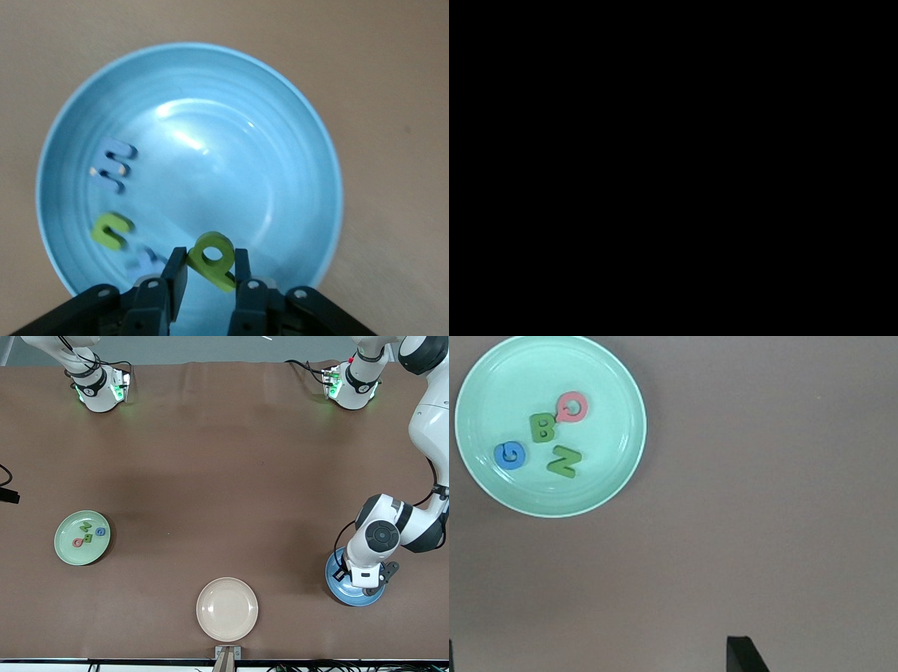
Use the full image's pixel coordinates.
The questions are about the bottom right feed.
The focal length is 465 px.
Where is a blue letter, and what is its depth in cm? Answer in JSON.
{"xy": [510, 453], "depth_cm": 50.0}
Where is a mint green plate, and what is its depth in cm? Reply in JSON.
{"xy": [593, 368], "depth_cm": 48.2}
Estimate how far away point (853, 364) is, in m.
0.51
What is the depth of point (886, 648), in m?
0.62
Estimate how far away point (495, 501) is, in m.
0.52
